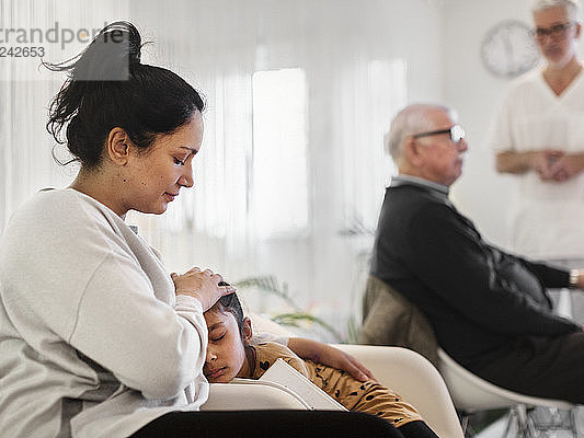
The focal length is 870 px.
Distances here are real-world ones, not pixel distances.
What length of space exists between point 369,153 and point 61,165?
2473 mm

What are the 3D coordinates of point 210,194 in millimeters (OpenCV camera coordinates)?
(-243, -74, 2602)

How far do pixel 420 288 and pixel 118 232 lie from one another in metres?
1.49

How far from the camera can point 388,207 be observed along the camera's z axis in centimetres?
281

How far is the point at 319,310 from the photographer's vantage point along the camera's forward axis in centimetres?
373

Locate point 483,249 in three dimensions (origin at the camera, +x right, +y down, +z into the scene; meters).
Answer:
(0.61, 0.10, 2.75)

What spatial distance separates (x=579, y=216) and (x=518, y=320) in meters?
1.21

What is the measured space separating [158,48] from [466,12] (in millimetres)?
3309

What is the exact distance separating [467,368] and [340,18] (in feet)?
6.27

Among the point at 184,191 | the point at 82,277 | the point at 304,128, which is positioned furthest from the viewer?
the point at 304,128

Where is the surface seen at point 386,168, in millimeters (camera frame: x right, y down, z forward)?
(470, -254, 4332)

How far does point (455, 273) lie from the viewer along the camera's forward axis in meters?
2.63

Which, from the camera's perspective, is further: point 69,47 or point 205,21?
point 205,21

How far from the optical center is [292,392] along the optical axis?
151 centimetres

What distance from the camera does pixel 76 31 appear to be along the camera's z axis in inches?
76.6

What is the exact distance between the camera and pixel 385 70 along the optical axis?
445cm

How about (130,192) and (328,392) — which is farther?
(328,392)

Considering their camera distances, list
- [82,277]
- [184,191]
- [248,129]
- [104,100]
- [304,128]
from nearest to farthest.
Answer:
[82,277] → [104,100] → [184,191] → [248,129] → [304,128]

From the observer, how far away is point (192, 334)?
1.33 metres

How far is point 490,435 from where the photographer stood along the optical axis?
151 inches

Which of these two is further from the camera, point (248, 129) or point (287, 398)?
point (248, 129)

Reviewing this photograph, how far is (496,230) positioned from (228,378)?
344 centimetres

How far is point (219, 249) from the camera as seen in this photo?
2817 mm
